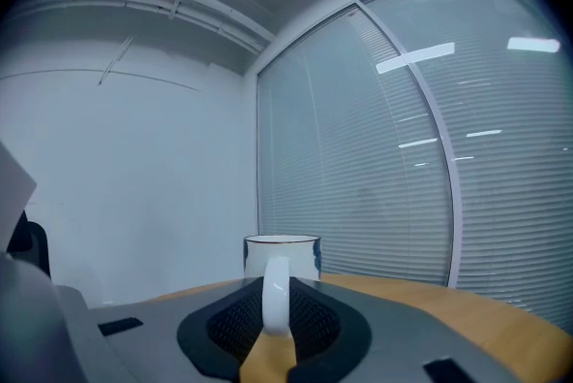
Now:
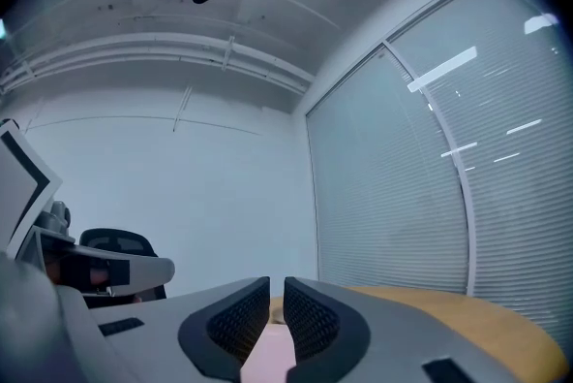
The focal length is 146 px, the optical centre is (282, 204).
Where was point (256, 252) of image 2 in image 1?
[182, 232]
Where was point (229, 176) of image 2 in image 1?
[153, 137]
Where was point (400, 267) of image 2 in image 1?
[353, 251]
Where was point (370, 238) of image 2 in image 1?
[317, 214]
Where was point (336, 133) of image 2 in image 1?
[287, 92]
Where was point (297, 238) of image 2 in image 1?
[236, 215]
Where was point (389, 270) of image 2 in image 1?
[340, 254]
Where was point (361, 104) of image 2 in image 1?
[320, 60]
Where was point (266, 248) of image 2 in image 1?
[196, 227]
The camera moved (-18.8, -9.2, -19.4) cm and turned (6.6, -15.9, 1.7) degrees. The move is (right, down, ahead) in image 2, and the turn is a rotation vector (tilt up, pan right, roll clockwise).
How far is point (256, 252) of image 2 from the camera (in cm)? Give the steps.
In image 1: (182, 232)
Lens distortion: too large to triangulate
Estimated depth ≈ 119.9 cm
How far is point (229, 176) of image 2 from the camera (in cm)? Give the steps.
In image 1: (153, 137)
Lens distortion: too large to triangulate
Estimated depth ≈ 120.9 cm
